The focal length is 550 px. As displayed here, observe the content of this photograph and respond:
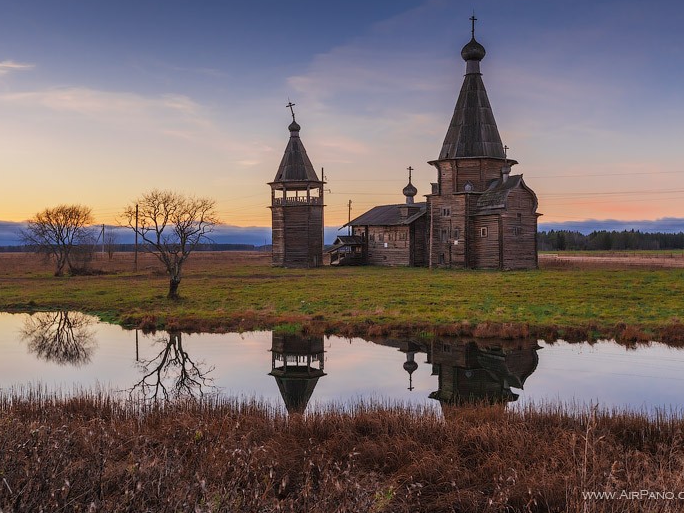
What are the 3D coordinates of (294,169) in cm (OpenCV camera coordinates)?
(-489, -897, 5662)

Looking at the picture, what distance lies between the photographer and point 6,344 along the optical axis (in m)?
18.9

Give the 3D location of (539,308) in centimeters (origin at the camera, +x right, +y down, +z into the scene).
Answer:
(832, 219, 2320)

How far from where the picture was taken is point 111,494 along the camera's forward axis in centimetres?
540

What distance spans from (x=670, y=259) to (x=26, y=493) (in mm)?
64879

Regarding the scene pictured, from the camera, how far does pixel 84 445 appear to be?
24.3 feet

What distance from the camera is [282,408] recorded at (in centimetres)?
1129

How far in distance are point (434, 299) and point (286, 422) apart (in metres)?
17.9

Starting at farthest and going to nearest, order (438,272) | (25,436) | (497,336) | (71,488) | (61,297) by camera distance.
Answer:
(438,272)
(61,297)
(497,336)
(25,436)
(71,488)

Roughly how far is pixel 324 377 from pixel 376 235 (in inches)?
1787

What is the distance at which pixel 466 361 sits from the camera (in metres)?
15.8

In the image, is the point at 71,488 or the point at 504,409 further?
the point at 504,409

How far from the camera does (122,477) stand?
19.7ft

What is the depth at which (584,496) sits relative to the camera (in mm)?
5082

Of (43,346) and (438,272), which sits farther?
(438,272)

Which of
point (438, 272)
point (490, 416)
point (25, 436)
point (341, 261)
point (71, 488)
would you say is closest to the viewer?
point (71, 488)

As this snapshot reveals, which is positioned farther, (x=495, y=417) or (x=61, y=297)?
(x=61, y=297)

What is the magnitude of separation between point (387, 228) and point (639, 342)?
4054 cm

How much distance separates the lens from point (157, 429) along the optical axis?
30.0ft

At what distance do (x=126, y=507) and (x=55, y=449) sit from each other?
1626mm

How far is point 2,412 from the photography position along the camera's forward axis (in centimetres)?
899

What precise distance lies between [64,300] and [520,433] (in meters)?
27.7

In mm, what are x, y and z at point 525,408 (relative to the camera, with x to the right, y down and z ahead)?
(3372, 2792, 10129)
